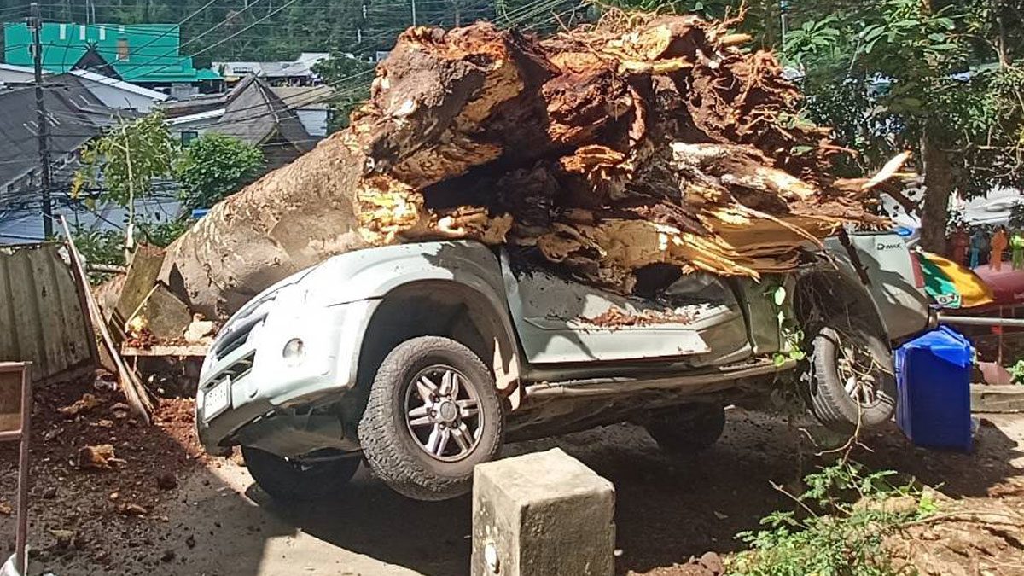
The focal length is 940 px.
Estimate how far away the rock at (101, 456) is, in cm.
596.1
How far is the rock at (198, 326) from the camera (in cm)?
771.1
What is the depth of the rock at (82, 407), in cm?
690.2
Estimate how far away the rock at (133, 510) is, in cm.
527.0
